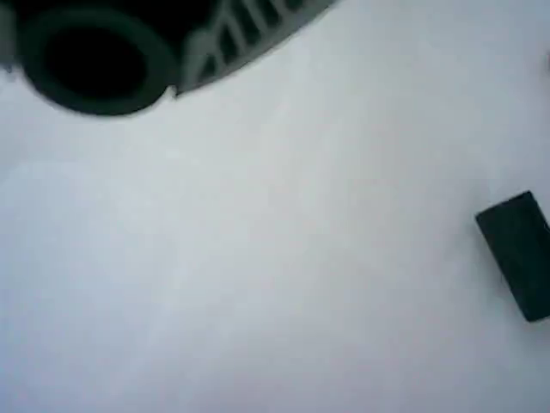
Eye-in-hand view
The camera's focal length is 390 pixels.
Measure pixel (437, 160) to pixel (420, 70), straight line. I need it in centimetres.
5.4 centimetres

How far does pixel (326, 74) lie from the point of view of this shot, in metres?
0.230 metres

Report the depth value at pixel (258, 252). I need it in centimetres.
25.2 centimetres

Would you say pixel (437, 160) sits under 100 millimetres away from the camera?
No

